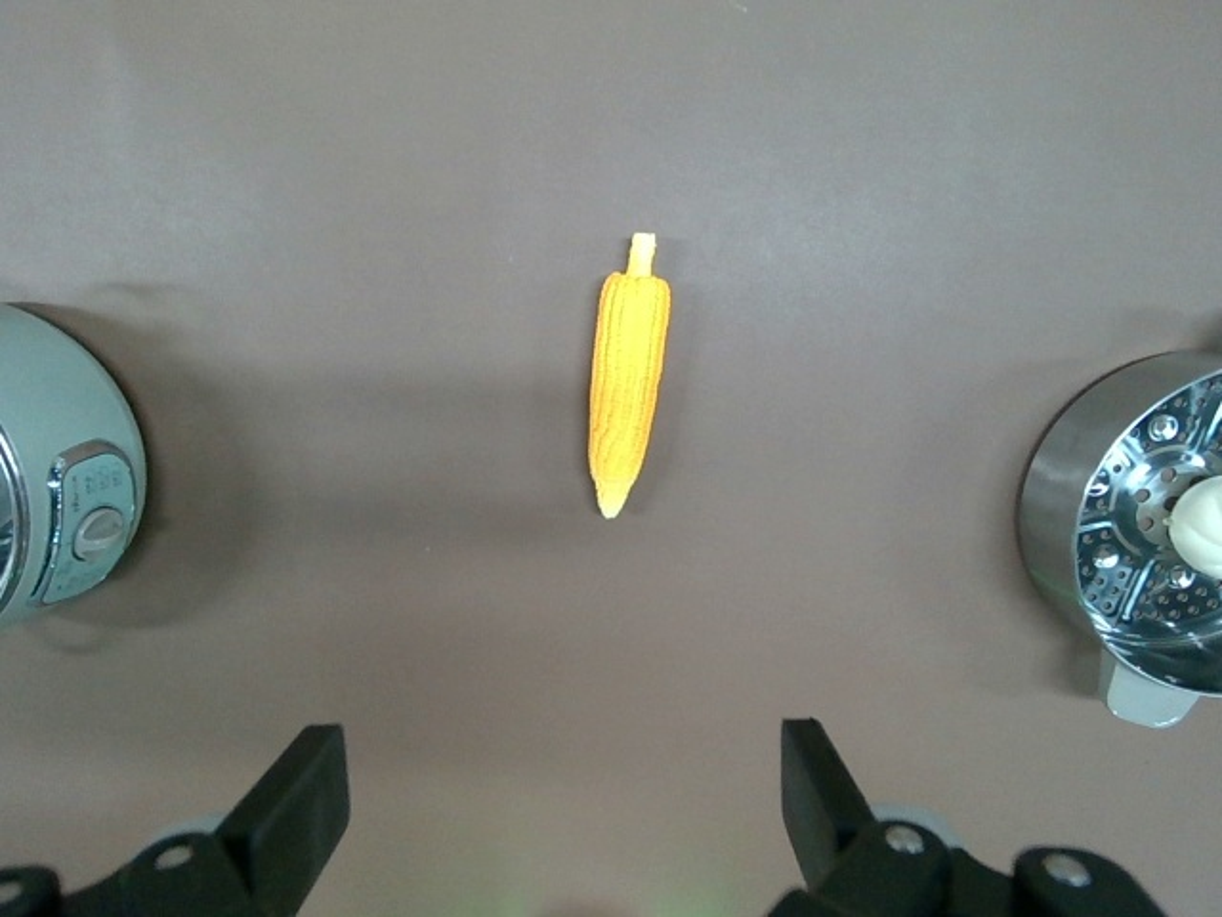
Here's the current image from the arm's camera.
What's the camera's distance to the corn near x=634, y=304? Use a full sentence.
Measured from the camera, the corn near x=634, y=304 is 20.2 inches away.
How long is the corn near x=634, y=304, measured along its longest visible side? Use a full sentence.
From one end to the other, the corn near x=634, y=304 is roughly 8.3 inches.
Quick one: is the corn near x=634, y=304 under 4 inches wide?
Yes.
